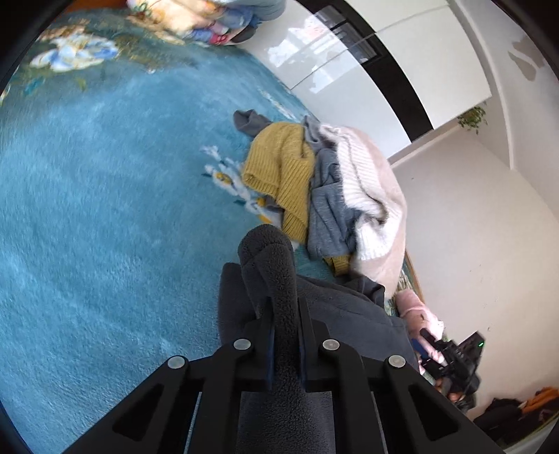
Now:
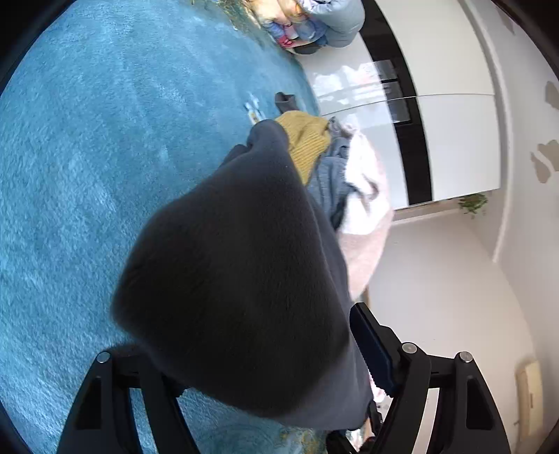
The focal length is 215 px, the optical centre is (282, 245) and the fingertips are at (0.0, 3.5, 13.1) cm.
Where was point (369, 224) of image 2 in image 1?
[386, 246]
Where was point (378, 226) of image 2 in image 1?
[395, 240]
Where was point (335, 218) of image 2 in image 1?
[350, 243]
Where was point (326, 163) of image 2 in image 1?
[320, 194]
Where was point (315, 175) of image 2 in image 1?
[313, 210]
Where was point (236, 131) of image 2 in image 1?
[211, 223]
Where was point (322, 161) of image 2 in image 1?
[315, 192]
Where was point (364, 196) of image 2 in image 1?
[372, 218]
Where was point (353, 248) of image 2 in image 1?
[377, 266]
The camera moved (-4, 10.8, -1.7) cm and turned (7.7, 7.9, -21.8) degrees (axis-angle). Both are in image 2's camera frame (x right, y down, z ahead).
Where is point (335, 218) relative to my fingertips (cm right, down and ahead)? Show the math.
Match in image 1: (350, 243)
Lens distortion: small
Without the rotation = (350, 243) rotated by (-7.7, -7.9, 21.8) degrees = (311, 291)
Disparity in y = 291 - 218 = 73 px
Pixels from centre = 291 - 245 = 46 px
Depth = (focal length * move down - pixels from centre * move ahead) / disparity = (215 * 10.8 - 46 * (-1.7)) / 73 = (2322 - (-78.2)) / 73 = 2400.2 / 73 = 32.9 cm
Right of the camera ~ 8.4 cm
Down from the camera ~ -4.2 cm
Offset = (right, down, depth) - fingertips = (8.4, -4.2, 32.9) - (0.0, 3.5, 13.1) = (8.4, -7.7, 19.8) cm
Between the fingers? no
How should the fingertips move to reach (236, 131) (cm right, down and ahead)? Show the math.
Match in image 1: (211, 223)
Lens distortion: too large to triangulate
Depth by eye ~ 22.0 cm
Right of the camera ~ -5.3 cm
Down from the camera ~ -13.1 cm
Offset = (right, down, depth) - fingertips = (-5.3, -13.1, 22.0) - (0.0, 3.5, 13.1) = (-5.3, -16.6, 8.9) cm
Between the fingers? no
